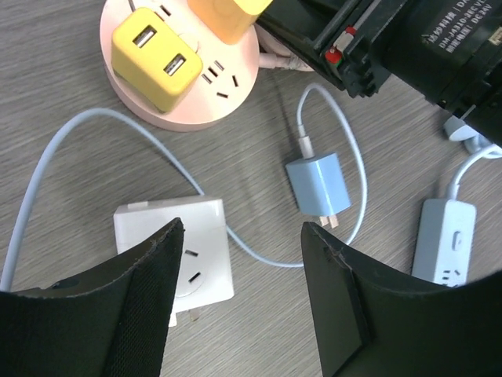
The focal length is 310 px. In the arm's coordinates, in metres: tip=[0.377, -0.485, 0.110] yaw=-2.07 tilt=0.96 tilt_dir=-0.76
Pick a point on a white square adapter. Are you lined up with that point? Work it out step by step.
White square adapter: pixel (201, 243)
Spot straight below the gripper: (227, 223)
Error right in the image ≈ -0.015 m
Error up in the image ≈ -0.010 m
Image right, in the arm's axes = (cos(yaw), sin(yaw)) = (cos(-2.07), sin(-2.07)) = (-0.479, -0.878)
Image up, in the arm's axes = (-sin(yaw), cos(yaw)) = (0.878, -0.479)
Move = error right × image right + error up × image up = -0.015 × (-0.479, -0.878) + (-0.010) × (0.878, -0.479) = (-0.002, 0.018) m
New position = tip + move = (0.377, -0.485) + (-0.002, 0.018) = (0.375, -0.467) m
Length of the move = √((-0.002)² + 0.018²) = 0.018 m
Lined up (within 0.02 m)? 0.018 < 0.02, so yes
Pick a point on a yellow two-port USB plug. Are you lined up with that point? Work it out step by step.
Yellow two-port USB plug: pixel (155, 56)
Spot straight below the gripper: (227, 223)
Error right in the image ≈ -0.041 m
Error up in the image ≈ 0.084 m
Image right, in the arm's axes = (cos(yaw), sin(yaw)) = (cos(-2.07), sin(-2.07)) = (-0.479, -0.878)
Image up, in the arm's axes = (-sin(yaw), cos(yaw)) = (0.878, -0.479)
Move = error right × image right + error up × image up = -0.041 × (-0.479, -0.878) + 0.084 × (0.878, -0.479) = (0.093, -0.004) m
New position = tip + move = (0.377, -0.485) + (0.093, -0.004) = (0.470, -0.489) m
Length of the move = √(0.093² + (-0.004)²) = 0.093 m
Lined up (within 0.02 m)? 0.093 ≥ 0.02, so no
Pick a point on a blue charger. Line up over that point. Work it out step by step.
Blue charger: pixel (318, 185)
Spot straight below the gripper: (227, 223)
Error right in the image ≈ 0.072 m
Error up in the image ≈ 0.024 m
Image right, in the arm's axes = (cos(yaw), sin(yaw)) = (cos(-2.07), sin(-2.07)) = (-0.479, -0.878)
Image up, in the arm's axes = (-sin(yaw), cos(yaw)) = (0.878, -0.479)
Move = error right × image right + error up × image up = 0.072 × (-0.479, -0.878) + 0.024 × (0.878, -0.479) = (-0.013, -0.075) m
New position = tip + move = (0.377, -0.485) + (-0.013, -0.075) = (0.364, -0.560) m
Length of the move = √((-0.013)² + (-0.075)²) = 0.076 m
Lined up to begin with (within 0.02 m)? 0.076 ≥ 0.02, so no
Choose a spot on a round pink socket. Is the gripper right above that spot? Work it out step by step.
Round pink socket: pixel (235, 94)
Spot straight below the gripper: (227, 223)
Error right in the image ≈ 0.012 m
Error up in the image ≈ 0.084 m
Image right, in the arm's axes = (cos(yaw), sin(yaw)) = (cos(-2.07), sin(-2.07)) = (-0.479, -0.878)
Image up, in the arm's axes = (-sin(yaw), cos(yaw)) = (0.878, -0.479)
Move = error right × image right + error up × image up = 0.012 × (-0.479, -0.878) + 0.084 × (0.878, -0.479) = (0.068, -0.051) m
New position = tip + move = (0.377, -0.485) + (0.068, -0.051) = (0.445, -0.536) m
Length of the move = √(0.068² + (-0.051)²) = 0.085 m
Lined up (within 0.02 m)? 0.085 ≥ 0.02, so no
